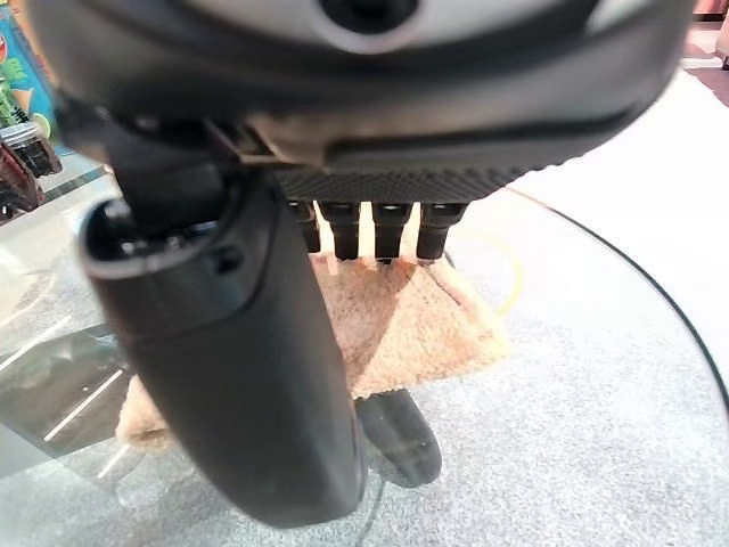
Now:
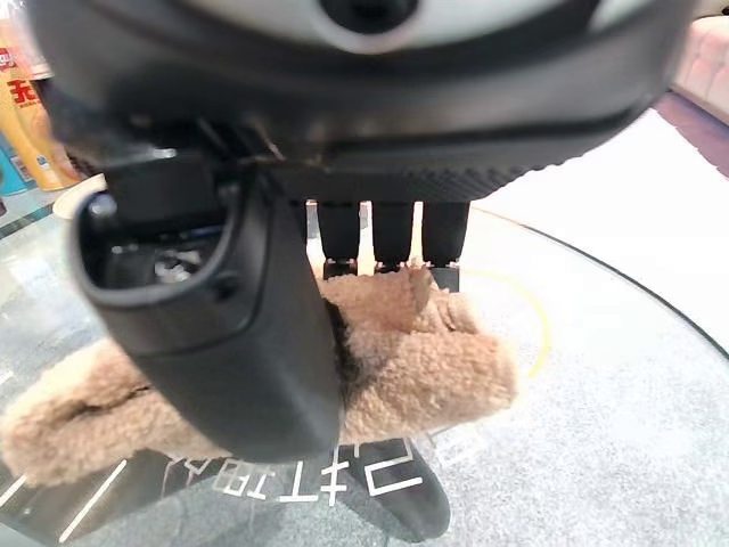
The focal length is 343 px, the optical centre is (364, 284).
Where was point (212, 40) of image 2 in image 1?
on the gripper
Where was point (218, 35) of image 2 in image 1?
on the gripper
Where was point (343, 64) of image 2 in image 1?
on the gripper
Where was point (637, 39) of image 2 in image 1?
on the gripper
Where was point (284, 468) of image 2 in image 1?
hidden
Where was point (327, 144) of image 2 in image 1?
on the gripper
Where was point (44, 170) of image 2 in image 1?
hidden
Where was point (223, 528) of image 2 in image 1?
hidden
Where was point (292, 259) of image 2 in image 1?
on the gripper
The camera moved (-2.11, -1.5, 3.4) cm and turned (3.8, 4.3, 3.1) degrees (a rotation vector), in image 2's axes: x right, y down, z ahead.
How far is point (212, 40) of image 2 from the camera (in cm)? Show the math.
Same point in image 1: it moves with the camera, so can't triangulate
Estimated depth ≈ 4.4 cm
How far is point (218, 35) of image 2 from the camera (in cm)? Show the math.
Same point in image 1: it moves with the camera, so can't triangulate
Estimated depth ≈ 4.4 cm
